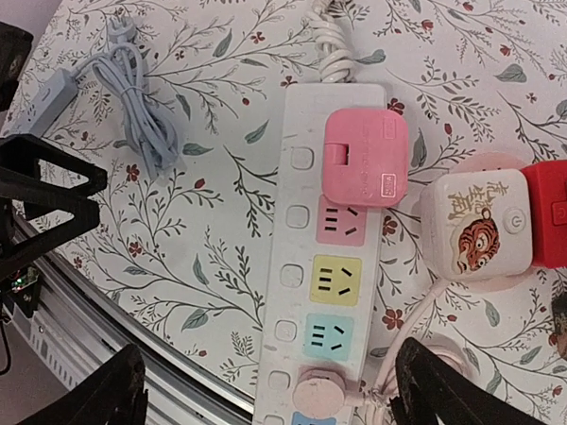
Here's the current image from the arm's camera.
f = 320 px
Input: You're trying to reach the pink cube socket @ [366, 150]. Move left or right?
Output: right
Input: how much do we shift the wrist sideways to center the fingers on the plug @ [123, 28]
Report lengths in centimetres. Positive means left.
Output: +17.1
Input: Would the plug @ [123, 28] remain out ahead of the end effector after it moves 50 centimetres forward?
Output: no
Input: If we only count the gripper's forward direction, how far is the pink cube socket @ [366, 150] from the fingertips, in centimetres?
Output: 13.1
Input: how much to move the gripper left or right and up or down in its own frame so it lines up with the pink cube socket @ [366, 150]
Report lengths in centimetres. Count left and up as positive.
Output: [-6.4, +3.0]
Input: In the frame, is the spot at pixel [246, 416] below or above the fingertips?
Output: below
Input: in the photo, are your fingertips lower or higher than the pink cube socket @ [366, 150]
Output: lower
